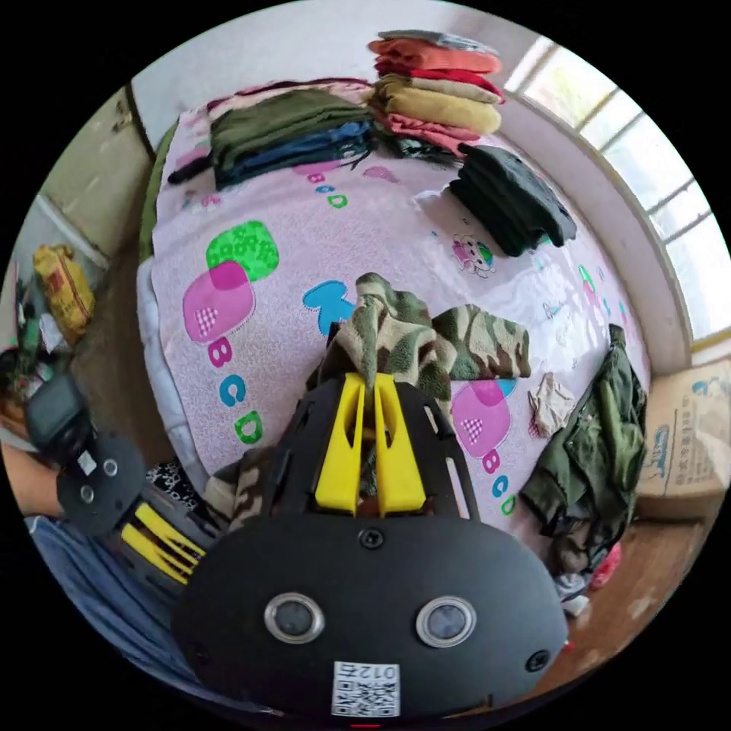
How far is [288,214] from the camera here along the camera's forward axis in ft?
1.239

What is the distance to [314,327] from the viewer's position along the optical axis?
14.05 inches

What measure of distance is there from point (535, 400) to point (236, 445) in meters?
0.632

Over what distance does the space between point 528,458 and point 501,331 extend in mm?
309

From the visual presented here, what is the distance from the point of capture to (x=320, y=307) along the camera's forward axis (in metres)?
0.364

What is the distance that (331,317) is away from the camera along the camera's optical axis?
0.365 metres

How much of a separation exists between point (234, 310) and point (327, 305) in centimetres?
17.0

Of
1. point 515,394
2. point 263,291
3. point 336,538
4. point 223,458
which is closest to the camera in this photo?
point 336,538

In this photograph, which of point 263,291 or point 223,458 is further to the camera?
point 263,291

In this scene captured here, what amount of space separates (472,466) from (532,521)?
0.309m

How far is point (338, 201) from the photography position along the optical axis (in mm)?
406

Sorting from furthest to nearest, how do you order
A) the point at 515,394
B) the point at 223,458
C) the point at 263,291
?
the point at 515,394 → the point at 263,291 → the point at 223,458

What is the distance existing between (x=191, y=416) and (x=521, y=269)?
0.872 meters

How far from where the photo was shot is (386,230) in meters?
0.418

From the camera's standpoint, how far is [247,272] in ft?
1.126

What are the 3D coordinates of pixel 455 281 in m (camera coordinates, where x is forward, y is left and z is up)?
(0.433, -0.196, 0.202)

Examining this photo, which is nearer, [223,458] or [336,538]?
[336,538]

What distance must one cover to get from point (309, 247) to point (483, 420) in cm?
49.6

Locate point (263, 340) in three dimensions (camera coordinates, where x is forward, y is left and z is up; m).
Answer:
(0.335, 0.178, 0.052)

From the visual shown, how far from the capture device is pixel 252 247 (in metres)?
0.352

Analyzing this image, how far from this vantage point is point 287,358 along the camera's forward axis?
0.339 m

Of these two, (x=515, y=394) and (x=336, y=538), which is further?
(x=515, y=394)

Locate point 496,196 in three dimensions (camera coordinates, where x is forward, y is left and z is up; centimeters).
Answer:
(40.0, -34.8, 47.4)
